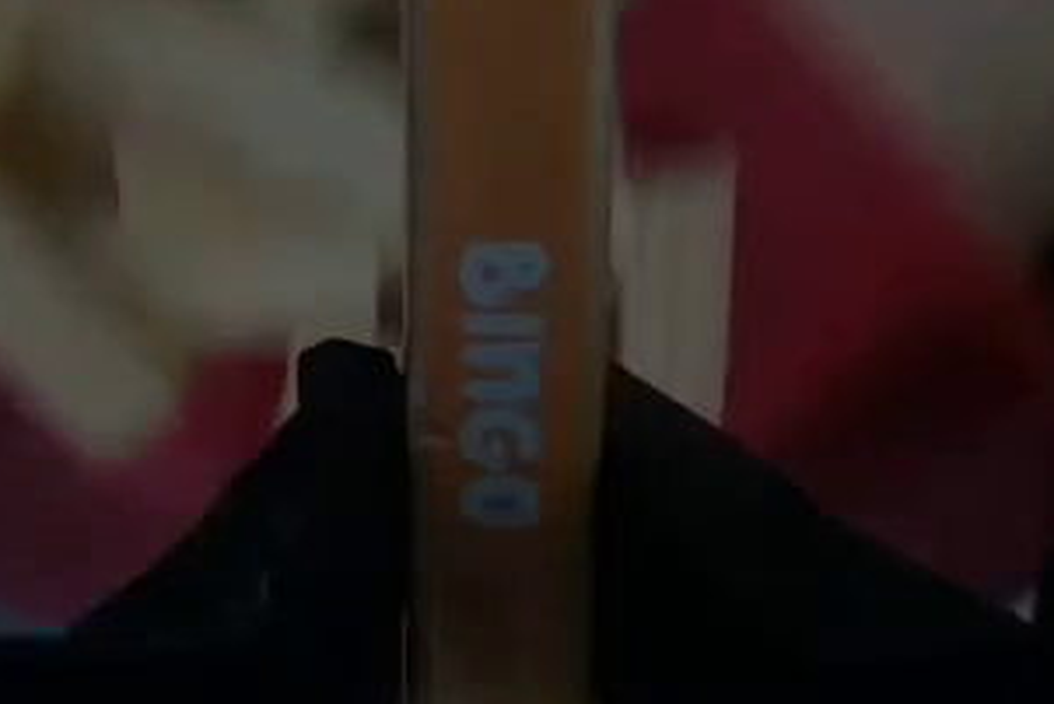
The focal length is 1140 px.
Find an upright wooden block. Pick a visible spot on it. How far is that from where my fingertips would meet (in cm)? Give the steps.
Where the fingertips would meet: pixel (490, 395), depth ≈ 10.9 cm
Upright wooden block: pixel (502, 404), depth ≈ 7.8 cm
Forward = object depth − fingertip depth = 7.8 − 10.9 = -3.1 cm
Right of the fingertips ≈ -0.2 cm
Down from the fingertips ≈ -0.5 cm
Distance = √(forward² + right² + down²) = √((-3.1)² + (-0.2)² + (-0.5)²) = 3.1 cm
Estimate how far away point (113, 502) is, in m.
0.285
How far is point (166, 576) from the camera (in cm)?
6.4
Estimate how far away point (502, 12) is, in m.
0.074
